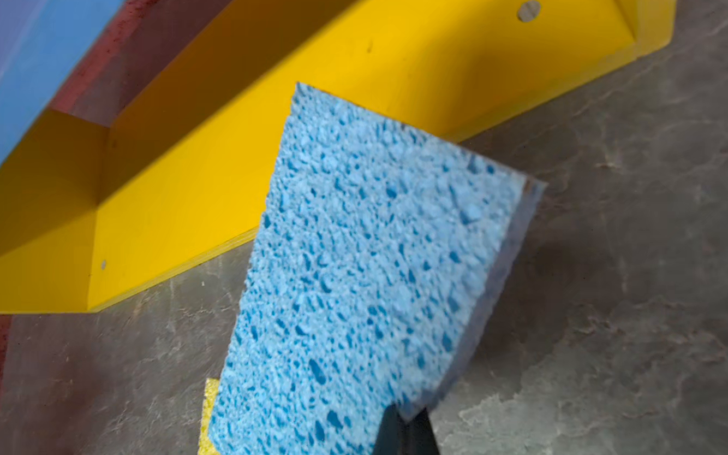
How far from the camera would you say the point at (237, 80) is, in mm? 290 mm
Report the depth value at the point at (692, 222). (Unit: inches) 4.6 in
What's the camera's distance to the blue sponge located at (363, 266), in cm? 10.0 cm
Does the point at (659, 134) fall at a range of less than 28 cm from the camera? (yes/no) Yes
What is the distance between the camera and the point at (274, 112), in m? 0.254 m
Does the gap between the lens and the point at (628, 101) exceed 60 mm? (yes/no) Yes
